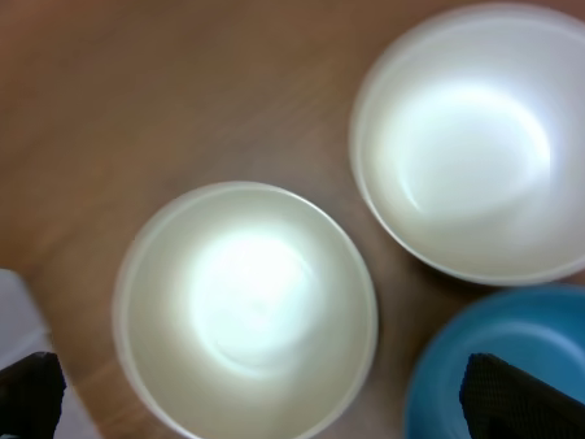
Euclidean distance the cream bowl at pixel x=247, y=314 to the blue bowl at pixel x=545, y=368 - 21.2 cm
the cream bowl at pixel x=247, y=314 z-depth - 32.7 cm
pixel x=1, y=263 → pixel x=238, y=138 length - 24.4 cm
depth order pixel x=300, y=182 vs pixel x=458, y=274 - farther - pixel x=300, y=182
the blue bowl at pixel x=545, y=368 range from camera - 30.2 cm
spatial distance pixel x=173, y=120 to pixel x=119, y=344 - 19.6 cm
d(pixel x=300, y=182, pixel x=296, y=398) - 16.2 cm
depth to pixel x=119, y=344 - 33.7 cm
